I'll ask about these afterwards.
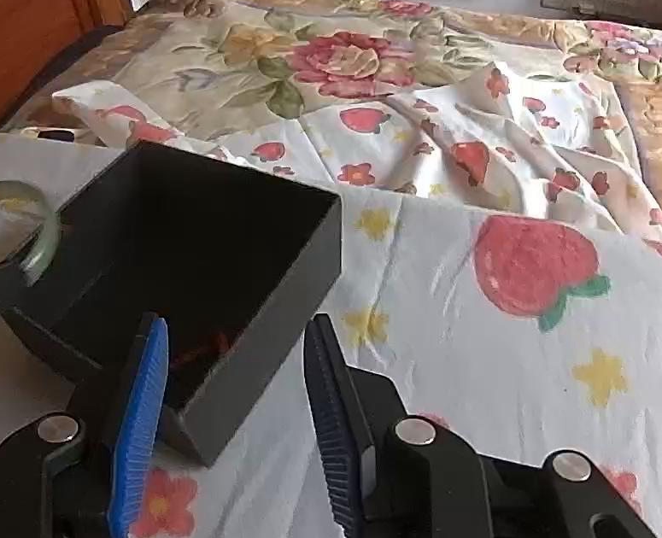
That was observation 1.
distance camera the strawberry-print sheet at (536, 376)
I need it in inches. 9.4
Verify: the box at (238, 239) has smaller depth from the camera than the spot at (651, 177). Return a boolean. True
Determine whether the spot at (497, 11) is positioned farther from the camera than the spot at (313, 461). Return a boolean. True
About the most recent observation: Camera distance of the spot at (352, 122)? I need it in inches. 32.9
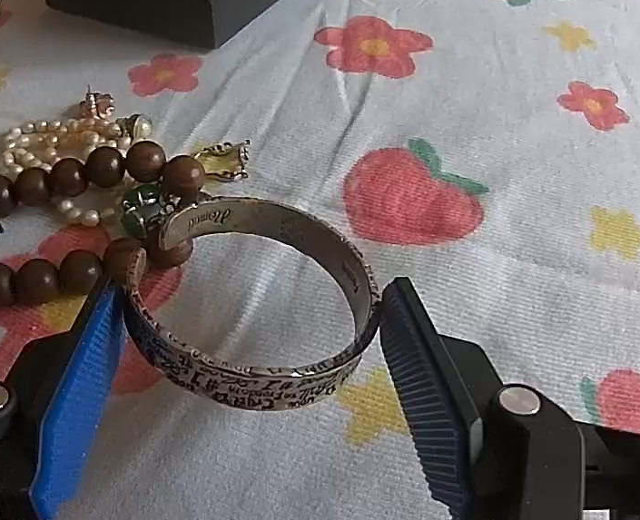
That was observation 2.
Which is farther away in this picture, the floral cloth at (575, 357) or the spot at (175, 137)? spot at (175, 137)
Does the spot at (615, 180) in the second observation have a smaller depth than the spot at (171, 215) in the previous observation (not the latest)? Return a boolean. True
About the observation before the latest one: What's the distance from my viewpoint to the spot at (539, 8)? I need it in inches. 67.6
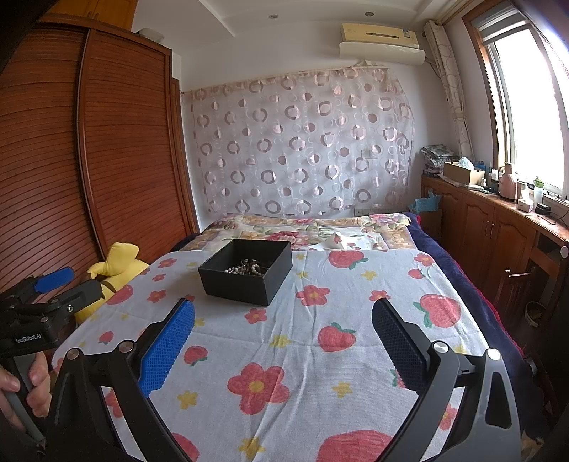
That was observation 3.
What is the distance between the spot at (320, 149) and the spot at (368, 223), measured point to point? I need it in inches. 39.9
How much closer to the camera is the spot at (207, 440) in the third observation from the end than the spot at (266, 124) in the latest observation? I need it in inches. 68.7
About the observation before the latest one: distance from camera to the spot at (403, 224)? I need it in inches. 7.1
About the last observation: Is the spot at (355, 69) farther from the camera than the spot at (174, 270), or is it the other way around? spot at (355, 69)
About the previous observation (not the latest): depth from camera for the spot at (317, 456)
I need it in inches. 5.2
